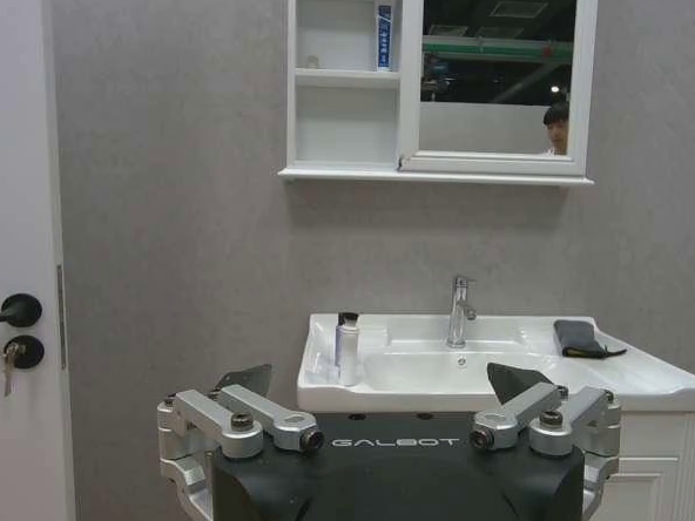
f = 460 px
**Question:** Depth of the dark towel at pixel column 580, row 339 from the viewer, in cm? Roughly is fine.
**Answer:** 114 cm.

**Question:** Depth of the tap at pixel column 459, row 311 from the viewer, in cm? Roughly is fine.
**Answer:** 119 cm.

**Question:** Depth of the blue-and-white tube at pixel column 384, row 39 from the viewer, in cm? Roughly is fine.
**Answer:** 114 cm.

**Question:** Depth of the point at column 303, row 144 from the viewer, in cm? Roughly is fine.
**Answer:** 121 cm.

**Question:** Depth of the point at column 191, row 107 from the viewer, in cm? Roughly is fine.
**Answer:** 119 cm.

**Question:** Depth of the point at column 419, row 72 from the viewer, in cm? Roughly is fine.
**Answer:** 109 cm.

